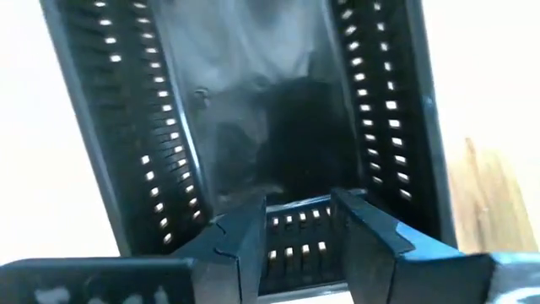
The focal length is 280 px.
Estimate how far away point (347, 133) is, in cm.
15.5
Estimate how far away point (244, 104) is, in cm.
16.0
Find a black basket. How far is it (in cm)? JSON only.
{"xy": [182, 154], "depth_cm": 15.8}
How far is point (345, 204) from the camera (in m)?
0.089
